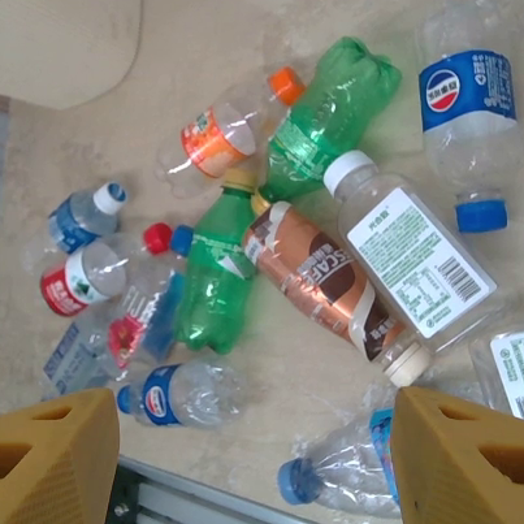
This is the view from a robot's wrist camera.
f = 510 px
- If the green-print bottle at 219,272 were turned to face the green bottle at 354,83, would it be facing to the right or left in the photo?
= right
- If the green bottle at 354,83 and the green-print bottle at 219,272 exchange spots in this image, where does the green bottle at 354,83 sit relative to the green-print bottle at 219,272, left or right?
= left
